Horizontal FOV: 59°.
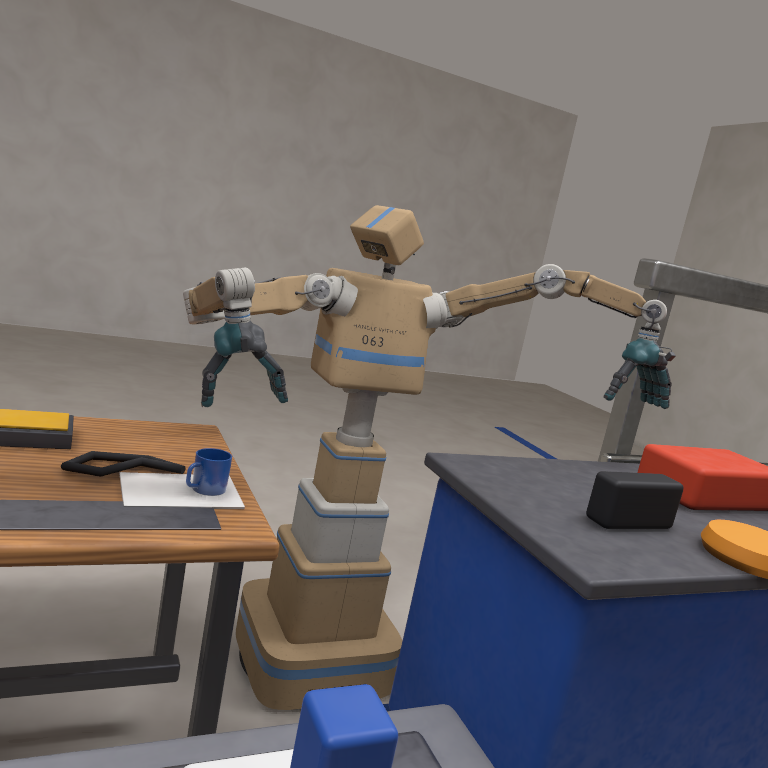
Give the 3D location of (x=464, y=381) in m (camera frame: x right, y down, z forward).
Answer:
(1.037, -0.032, 8.662)

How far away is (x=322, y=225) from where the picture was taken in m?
7.86

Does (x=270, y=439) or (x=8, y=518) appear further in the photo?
(x=270, y=439)

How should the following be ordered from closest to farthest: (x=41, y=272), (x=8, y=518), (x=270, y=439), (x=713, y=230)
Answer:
(x=8, y=518)
(x=270, y=439)
(x=713, y=230)
(x=41, y=272)

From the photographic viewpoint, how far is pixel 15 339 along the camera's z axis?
6.26m

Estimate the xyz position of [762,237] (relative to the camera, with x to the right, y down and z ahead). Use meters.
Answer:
(3.320, -1.285, 5.898)

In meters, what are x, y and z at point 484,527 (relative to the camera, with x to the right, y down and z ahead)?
(0.244, 0.349, 1.633)

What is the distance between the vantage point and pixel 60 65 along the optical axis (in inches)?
254.10

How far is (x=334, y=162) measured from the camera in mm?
7721

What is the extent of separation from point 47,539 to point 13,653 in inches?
46.12

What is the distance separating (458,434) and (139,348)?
11.129 feet

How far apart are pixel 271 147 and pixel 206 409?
3528 millimetres

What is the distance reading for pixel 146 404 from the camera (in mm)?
5100

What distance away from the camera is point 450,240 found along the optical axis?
8557 mm

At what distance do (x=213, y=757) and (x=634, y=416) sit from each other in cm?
248.7

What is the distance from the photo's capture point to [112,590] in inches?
104.62

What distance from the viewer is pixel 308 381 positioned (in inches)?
272.55

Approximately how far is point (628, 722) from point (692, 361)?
562.4 cm

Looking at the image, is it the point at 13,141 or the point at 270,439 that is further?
the point at 13,141

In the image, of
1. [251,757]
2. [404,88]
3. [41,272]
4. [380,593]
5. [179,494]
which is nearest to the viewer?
[251,757]

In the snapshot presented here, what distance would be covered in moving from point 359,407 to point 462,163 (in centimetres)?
682.8

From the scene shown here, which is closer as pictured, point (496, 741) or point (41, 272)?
point (496, 741)

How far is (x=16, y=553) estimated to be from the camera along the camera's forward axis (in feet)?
4.26
